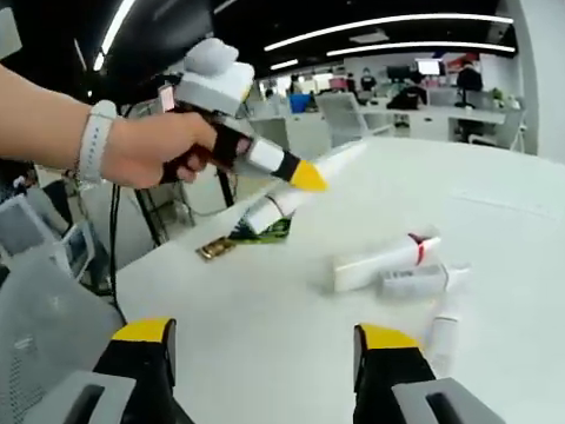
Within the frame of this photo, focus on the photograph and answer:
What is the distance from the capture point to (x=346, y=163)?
0.753 meters

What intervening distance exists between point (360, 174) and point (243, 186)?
8.120 ft

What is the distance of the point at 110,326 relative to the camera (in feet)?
0.806

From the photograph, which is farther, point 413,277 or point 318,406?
point 413,277

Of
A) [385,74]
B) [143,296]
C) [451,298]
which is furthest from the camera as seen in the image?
[385,74]

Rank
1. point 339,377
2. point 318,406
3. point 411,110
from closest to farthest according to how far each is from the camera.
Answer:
point 318,406, point 339,377, point 411,110

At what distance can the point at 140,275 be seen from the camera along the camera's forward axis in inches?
14.75

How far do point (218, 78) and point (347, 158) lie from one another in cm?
66.4

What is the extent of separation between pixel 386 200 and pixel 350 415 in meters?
0.412

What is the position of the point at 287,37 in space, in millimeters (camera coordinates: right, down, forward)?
(180, -3726, 4377)

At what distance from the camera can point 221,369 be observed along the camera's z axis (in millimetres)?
207

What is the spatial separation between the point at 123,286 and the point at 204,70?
362mm

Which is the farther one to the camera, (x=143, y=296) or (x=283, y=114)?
(x=283, y=114)

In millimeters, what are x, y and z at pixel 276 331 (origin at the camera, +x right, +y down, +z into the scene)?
(-5, 128, 247)

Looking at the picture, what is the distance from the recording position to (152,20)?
1.787 ft

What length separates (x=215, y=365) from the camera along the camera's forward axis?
21.2 cm

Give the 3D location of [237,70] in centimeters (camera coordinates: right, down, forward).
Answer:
(-4.1, -13.5, 20.6)

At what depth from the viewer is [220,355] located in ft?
0.735

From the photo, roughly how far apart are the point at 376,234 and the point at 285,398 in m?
0.284

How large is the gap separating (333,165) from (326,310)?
21.87 inches

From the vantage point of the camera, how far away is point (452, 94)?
2.642 meters

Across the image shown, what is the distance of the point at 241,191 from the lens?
2878mm

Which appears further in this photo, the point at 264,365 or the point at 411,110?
the point at 411,110
